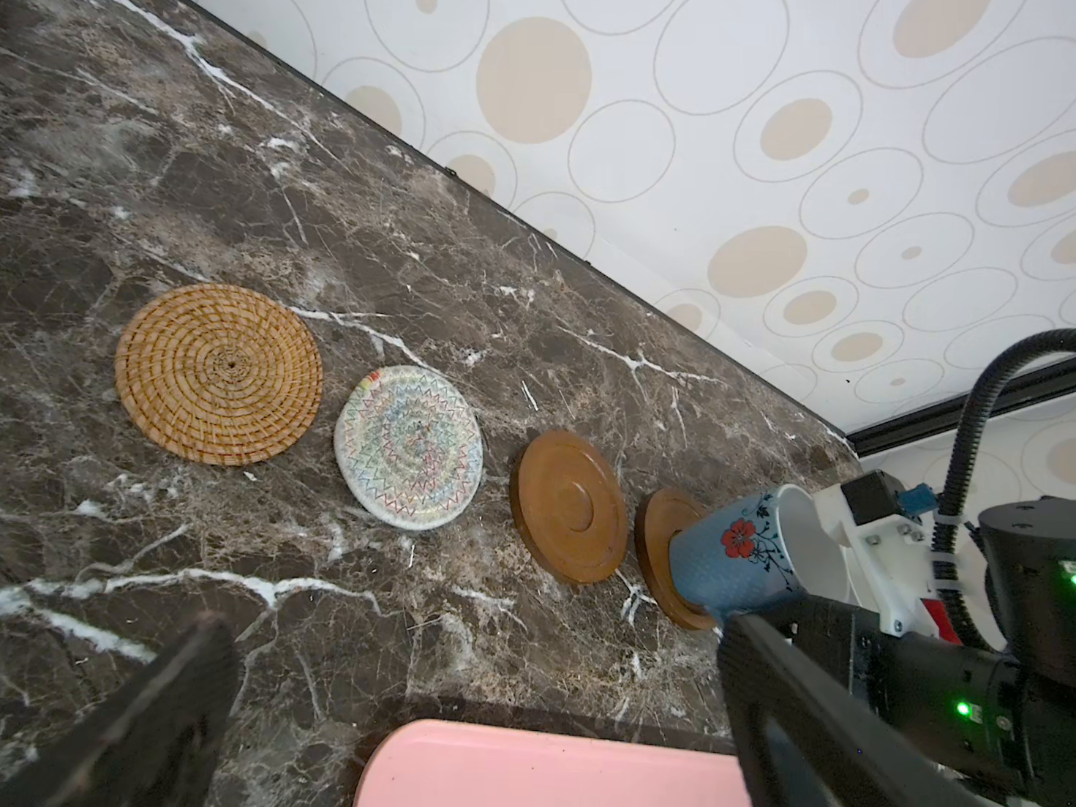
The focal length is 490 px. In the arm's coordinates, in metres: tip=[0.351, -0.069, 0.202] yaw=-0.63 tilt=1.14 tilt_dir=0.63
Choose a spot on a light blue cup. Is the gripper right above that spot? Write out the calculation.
Light blue cup: at (732, 552)
Going straight down, the gripper lands at: (247, 692)
Gap right in the image ~ 0.295 m
Gap up in the image ~ 0.079 m
Image right, in the arm's axes = (cos(yaw), sin(yaw)) = (cos(-0.63), sin(-0.63)) = (0.808, -0.589)
Image up, in the arm's axes = (-sin(yaw), cos(yaw)) = (0.589, 0.808)
Move = gap right * image right + gap up * image up = 0.295 * (0.808, -0.589) + 0.079 * (0.589, 0.808) = (0.285, -0.110) m
Goal = tip + move = (0.351, -0.069) + (0.285, -0.110) = (0.636, -0.179) m
Length of the move = sqrt(0.285**2 + (-0.110)**2) = 0.305 m
Lined up (within 0.02 m)? 0.305 >= 0.02, so no
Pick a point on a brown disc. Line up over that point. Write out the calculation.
Brown disc: at (570, 505)
Going straight down, the gripper lands at: (247, 692)
Gap right in the image ~ 0.206 m
Gap up in the image ~ 0.115 m
Image right, in the arm's axes = (cos(yaw), sin(yaw)) = (cos(-0.63), sin(-0.63)) = (0.808, -0.589)
Image up, in the arm's axes = (-sin(yaw), cos(yaw)) = (0.589, 0.808)
Move = gap right * image right + gap up * image up = 0.206 * (0.808, -0.589) + 0.115 * (0.589, 0.808) = (0.234, -0.028) m
Goal = tip + move = (0.351, -0.069) + (0.234, -0.028) = (0.585, -0.097) m
Length of the move = sqrt(0.234**2 + (-0.028)**2) = 0.236 m
Lined up before moving (within 0.02 m)? 0.236 >= 0.02, so no
